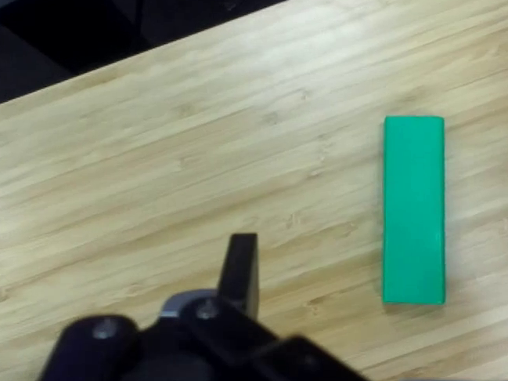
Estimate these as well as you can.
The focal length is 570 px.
Suppose the green block at 413,132 gets flicked horizontally so it leaves the picture as soon as possible. Does it go right or left? right
If you stood in front of the camera, facing it, which way, left or right, would you turn your head to look straight at the green block at 413,132? left
